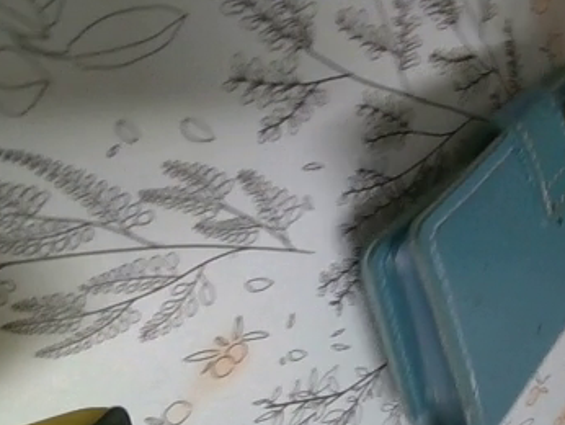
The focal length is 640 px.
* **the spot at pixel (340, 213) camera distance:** 14.6 cm.
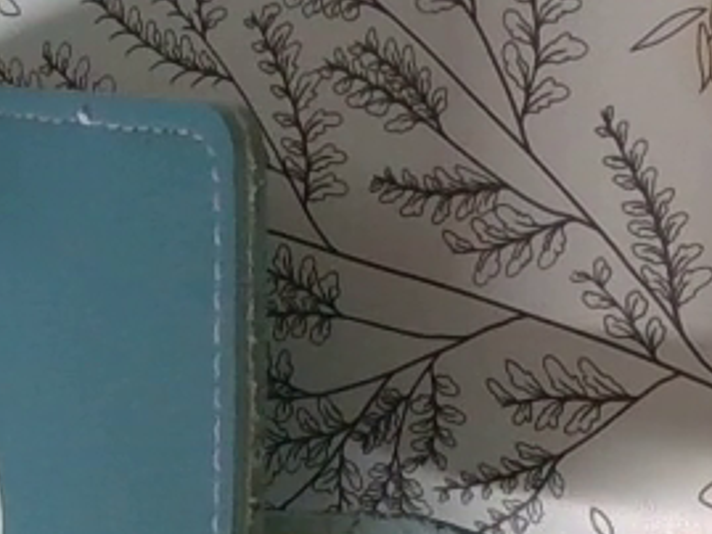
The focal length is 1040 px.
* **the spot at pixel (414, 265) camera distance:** 13.4 cm.
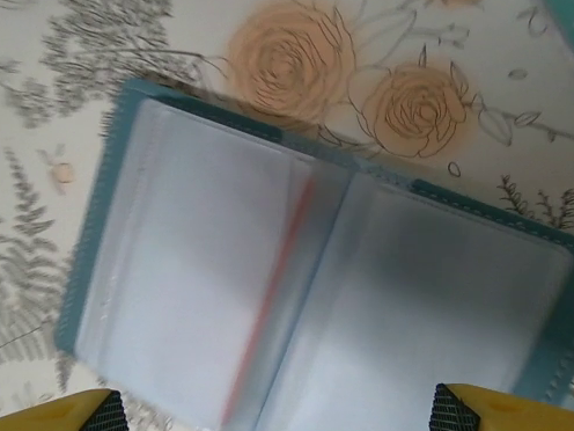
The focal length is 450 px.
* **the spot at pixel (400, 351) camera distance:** 12.7 cm.
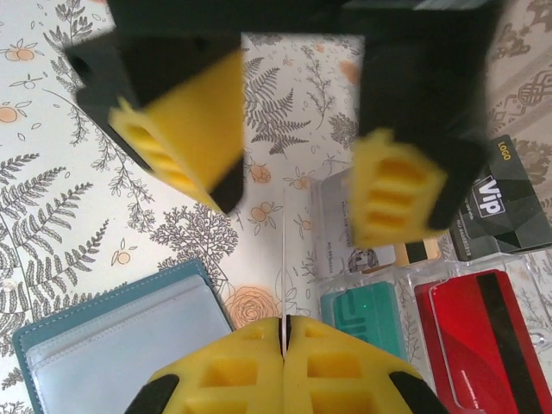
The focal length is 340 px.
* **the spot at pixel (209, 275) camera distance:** 22.8 cm.
